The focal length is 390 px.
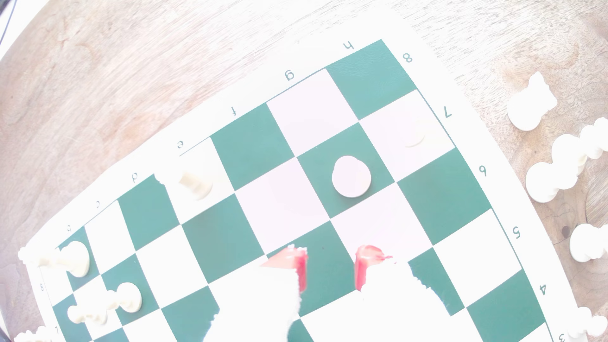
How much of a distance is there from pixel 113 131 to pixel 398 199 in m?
0.19

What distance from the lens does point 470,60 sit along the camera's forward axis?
20.0 centimetres

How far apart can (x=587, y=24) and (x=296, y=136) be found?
0.750ft

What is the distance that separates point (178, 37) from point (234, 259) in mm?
153

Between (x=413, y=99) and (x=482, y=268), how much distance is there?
0.315 ft

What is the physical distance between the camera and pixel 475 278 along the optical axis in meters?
0.18

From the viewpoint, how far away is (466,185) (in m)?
0.19

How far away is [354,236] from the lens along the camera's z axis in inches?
7.49

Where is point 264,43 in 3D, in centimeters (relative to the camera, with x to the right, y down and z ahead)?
(-3.3, -8.1, 22.1)

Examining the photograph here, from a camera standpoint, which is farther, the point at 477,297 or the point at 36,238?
the point at 36,238

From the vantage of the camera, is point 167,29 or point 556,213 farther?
point 167,29

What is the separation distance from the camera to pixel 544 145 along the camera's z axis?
18.4 cm

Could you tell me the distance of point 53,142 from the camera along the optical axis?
23.9 cm

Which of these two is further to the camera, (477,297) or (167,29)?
(167,29)

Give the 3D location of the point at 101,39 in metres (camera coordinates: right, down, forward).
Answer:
(-0.178, -0.114, 0.251)

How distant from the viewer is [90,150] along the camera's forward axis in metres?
0.23

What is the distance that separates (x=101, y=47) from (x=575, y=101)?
0.34 meters

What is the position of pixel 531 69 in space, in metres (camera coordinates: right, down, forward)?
(0.127, -0.066, 0.193)

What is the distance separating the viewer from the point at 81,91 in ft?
0.80

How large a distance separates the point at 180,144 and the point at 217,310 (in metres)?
0.10

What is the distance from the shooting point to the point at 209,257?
0.20 m
